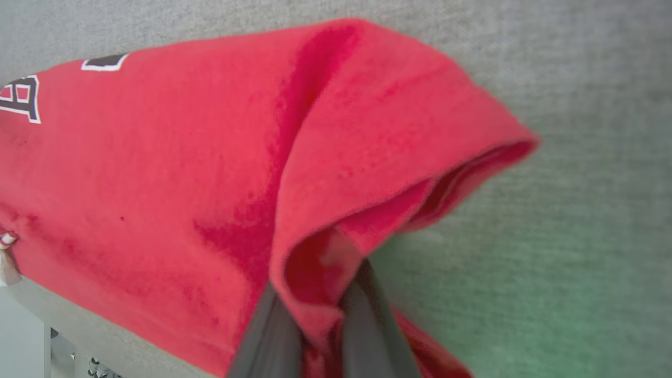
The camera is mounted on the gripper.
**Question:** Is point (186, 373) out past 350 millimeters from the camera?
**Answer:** No

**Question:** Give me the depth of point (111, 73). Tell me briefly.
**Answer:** Roughly 122 millimeters.

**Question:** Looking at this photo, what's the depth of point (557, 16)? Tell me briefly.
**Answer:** Close to 70 millimeters.

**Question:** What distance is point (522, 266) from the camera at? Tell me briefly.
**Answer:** Looks like 76 millimeters.

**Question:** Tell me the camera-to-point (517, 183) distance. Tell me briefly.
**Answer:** About 75 millimeters.

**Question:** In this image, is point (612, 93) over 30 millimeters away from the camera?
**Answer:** Yes

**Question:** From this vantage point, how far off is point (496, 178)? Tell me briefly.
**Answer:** 77 millimeters, roughly.

